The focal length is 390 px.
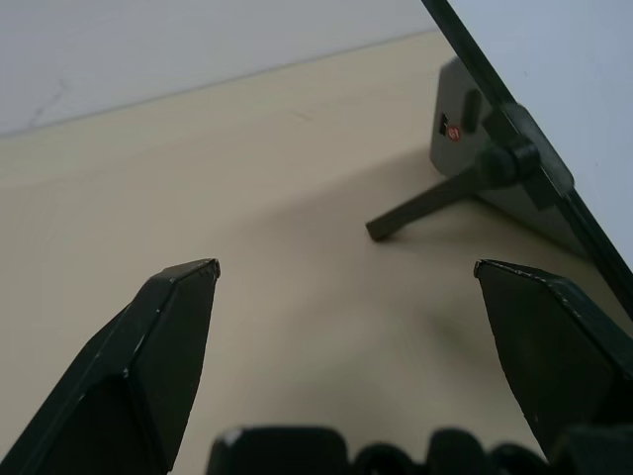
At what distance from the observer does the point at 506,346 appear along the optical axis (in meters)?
0.089

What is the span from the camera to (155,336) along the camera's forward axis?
65 mm

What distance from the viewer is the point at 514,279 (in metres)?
0.088

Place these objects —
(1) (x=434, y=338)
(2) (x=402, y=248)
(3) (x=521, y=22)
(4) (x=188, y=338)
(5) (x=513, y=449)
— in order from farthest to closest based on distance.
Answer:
(2) (x=402, y=248), (1) (x=434, y=338), (3) (x=521, y=22), (4) (x=188, y=338), (5) (x=513, y=449)

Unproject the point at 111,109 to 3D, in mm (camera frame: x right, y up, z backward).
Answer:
(-219, 141, -413)

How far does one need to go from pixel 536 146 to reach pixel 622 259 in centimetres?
3.6

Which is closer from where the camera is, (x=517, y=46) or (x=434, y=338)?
(x=517, y=46)

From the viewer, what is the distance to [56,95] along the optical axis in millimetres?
379

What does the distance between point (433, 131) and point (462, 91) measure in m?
0.039

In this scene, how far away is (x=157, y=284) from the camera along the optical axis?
0.074 m

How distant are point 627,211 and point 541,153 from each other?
0.126 ft

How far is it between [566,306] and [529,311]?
0.011m

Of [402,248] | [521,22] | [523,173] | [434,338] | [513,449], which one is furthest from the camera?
[402,248]

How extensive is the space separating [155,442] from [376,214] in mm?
202

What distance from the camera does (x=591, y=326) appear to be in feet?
0.216

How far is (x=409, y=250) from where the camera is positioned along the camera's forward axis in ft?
0.727

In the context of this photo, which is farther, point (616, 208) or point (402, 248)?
point (402, 248)

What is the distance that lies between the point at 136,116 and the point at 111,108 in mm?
30

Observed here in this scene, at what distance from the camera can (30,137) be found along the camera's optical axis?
393 mm

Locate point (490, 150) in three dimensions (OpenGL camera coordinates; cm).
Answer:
(5.0, 2.6, -11.0)

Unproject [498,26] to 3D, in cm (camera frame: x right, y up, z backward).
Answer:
(5.8, 6.9, -12.3)

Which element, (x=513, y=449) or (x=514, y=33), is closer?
(x=513, y=449)

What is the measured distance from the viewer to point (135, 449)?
63mm
